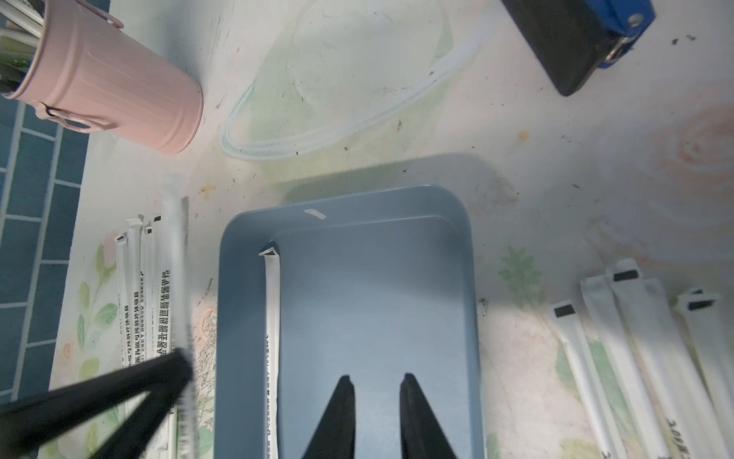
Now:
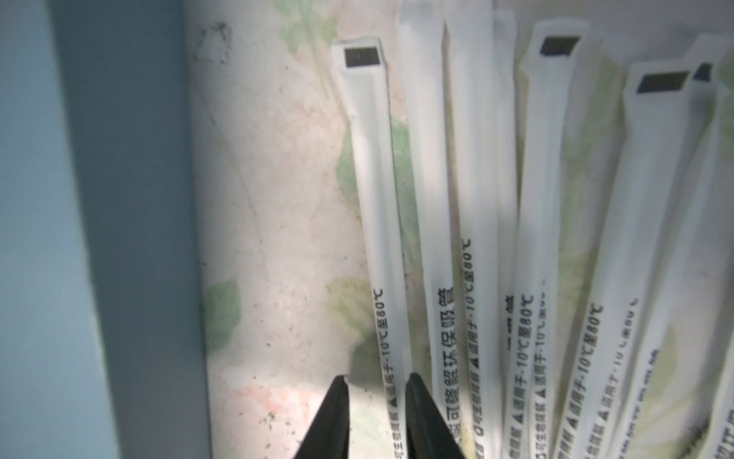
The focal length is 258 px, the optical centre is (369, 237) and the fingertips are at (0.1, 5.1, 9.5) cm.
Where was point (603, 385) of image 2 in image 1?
out of view
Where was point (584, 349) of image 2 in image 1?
out of view
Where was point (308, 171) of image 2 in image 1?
[537, 368]
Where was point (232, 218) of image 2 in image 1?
[492, 394]
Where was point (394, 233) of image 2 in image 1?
[607, 409]
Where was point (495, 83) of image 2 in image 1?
[660, 317]
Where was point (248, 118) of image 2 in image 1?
[498, 340]
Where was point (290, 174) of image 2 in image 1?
[526, 370]
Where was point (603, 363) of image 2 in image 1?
out of view
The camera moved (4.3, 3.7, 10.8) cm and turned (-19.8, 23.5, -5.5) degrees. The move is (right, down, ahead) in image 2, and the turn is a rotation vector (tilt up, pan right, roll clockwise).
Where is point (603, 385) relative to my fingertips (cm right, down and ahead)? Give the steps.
In image 1: out of view, so can't triangulate
Estimated depth ~ 9.5 cm
Right of the camera ~ 8.7 cm
Down from the camera ~ 5.1 cm
From the fingertips = (right, down, depth) - fingertips = (8.7, 5.1, 9.5) - (0.1, 5.1, 9.5) = (8.6, 0.0, 0.0) cm
If I closed now, would that point be between the fingertips? no
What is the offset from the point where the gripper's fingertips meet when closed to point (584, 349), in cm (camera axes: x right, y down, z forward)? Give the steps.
In image 1: out of view, so can't triangulate
Estimated depth ~ 9.4 cm
Right of the camera ~ 7.8 cm
Down from the camera ~ 3.8 cm
From the fingertips = (right, down, depth) - fingertips = (7.8, 3.8, 9.4) - (0.1, 5.1, 9.5) = (7.7, -1.3, -0.1) cm
If I closed now, would that point be between the fingertips? no
